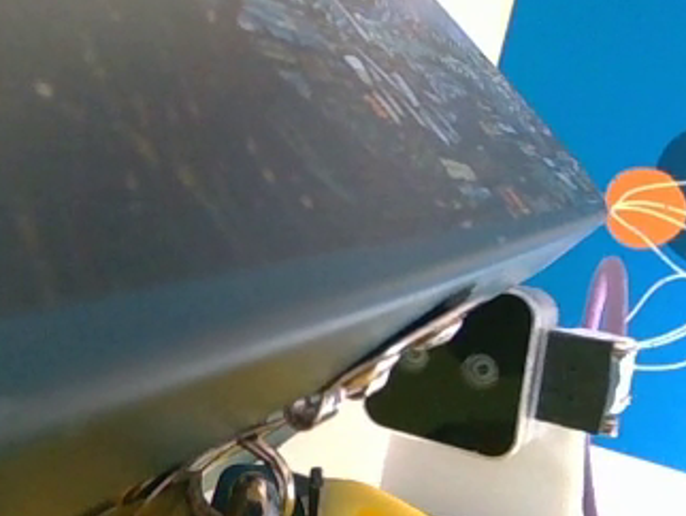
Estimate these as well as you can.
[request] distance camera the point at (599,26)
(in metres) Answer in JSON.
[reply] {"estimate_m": 0.664}
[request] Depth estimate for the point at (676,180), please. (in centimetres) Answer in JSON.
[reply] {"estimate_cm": 66.3}
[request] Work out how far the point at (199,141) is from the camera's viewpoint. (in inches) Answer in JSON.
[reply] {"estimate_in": 2.5}
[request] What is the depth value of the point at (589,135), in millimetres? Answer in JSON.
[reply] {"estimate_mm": 672}
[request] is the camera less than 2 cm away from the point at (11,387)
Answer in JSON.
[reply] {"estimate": false}
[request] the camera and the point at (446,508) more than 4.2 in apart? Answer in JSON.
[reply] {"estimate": true}
